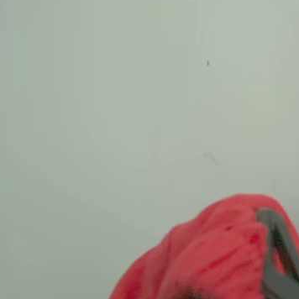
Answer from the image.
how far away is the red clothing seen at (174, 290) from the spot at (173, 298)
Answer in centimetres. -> 0.2 centimeters
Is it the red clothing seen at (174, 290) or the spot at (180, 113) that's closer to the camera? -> the red clothing seen at (174, 290)
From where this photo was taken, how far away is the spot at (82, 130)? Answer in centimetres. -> 61.5 centimeters
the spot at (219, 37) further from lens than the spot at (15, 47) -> yep
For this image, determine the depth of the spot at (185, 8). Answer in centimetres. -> 62.5 centimeters
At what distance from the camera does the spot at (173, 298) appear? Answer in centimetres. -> 7.8 centimeters
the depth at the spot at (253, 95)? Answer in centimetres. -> 72.1 centimeters
